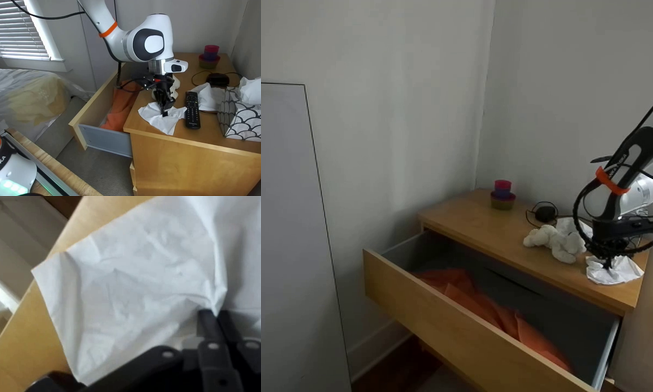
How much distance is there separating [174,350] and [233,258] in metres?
0.056

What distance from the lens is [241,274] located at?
0.149 m

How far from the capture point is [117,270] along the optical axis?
0.166 meters

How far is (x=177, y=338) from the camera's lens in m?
0.165

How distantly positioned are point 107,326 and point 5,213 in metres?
0.813

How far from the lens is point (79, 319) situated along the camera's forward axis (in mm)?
175

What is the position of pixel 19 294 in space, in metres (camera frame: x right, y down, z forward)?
(-0.193, 0.002, 0.580)

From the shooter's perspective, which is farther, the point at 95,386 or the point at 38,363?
the point at 38,363

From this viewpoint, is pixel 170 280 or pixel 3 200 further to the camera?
pixel 3 200

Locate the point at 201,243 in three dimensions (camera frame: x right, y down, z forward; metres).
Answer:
(0.034, -0.024, 0.152)

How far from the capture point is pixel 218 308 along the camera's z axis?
15.3 cm

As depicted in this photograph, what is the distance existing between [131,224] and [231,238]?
0.157 ft

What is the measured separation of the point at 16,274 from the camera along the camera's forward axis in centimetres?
63.2

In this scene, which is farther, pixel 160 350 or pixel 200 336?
pixel 200 336

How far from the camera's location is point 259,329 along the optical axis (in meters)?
0.151

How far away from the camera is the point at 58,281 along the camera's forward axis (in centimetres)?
17.2

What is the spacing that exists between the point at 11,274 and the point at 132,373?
0.555 meters

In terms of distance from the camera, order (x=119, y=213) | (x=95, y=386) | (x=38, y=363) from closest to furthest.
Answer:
(x=95, y=386)
(x=119, y=213)
(x=38, y=363)

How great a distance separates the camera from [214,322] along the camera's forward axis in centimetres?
14.9

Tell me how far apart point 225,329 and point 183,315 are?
0.085ft

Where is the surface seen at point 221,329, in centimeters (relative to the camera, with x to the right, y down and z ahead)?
(4.1, 1.6, 14.3)

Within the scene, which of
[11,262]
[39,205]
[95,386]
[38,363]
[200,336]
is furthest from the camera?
[39,205]

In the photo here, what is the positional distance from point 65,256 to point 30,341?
0.074 m
